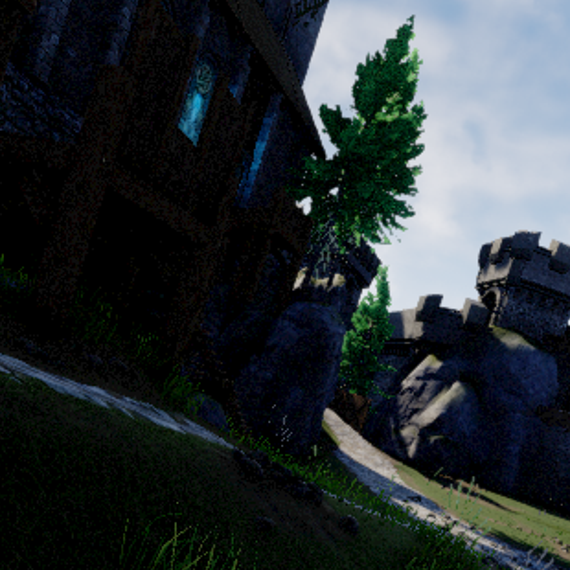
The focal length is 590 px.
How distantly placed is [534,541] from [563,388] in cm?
2537

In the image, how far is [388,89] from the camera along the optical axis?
26824 mm

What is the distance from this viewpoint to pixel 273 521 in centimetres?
444

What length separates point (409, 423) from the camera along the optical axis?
37309 mm

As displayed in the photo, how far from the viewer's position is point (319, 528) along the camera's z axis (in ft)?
17.4

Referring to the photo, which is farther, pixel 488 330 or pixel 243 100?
pixel 488 330

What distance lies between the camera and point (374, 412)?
42260 mm

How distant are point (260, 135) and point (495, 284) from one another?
1015 inches

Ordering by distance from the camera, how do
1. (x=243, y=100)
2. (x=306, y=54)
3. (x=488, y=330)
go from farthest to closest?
1. (x=488, y=330)
2. (x=306, y=54)
3. (x=243, y=100)

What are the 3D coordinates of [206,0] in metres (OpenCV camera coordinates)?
(-2.40, -8.53, 20.01)

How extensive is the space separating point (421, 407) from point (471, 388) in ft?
11.0

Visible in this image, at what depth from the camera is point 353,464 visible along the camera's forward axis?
2624 cm

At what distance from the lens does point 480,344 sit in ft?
131

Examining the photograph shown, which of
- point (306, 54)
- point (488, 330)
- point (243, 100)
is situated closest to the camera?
point (243, 100)

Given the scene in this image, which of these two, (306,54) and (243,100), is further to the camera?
(306,54)

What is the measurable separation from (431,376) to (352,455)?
13.0m

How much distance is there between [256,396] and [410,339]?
966 inches

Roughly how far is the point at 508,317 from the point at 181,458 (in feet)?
136

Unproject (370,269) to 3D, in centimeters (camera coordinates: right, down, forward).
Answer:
(896, -125, 6256)

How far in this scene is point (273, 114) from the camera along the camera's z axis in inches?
997

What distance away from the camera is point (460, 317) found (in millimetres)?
41717

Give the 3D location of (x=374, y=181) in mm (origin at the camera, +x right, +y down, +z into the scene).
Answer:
(3704, -4083, 25443)
